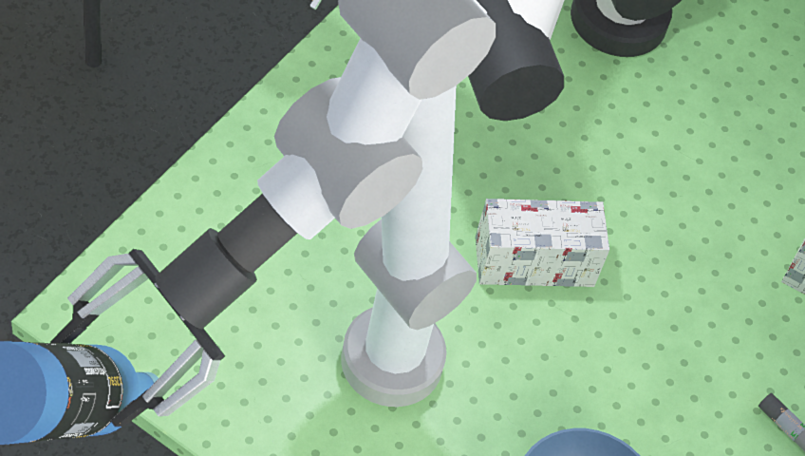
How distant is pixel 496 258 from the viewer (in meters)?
1.884

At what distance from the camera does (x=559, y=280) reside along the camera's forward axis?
192.9 centimetres

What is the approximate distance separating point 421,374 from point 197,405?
9.18 inches

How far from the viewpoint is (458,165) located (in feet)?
6.603

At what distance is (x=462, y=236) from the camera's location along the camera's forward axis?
196.0 centimetres

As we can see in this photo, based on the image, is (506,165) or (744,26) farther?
(744,26)

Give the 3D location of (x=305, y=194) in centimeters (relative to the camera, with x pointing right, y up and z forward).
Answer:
(-7.7, 2.7, 138.0)

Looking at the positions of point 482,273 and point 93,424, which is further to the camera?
point 482,273

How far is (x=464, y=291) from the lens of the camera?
5.582ft

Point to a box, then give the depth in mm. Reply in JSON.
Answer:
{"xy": [541, 242], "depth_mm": 1874}

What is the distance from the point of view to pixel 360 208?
1.387 meters

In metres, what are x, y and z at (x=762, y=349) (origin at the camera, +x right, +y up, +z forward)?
(0.396, -0.133, 1.928)

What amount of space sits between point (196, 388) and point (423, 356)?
0.459m

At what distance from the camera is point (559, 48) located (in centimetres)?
212.7

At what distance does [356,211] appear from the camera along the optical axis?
138.6 centimetres

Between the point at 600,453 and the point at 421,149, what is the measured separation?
0.502 meters

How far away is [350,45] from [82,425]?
0.829 metres
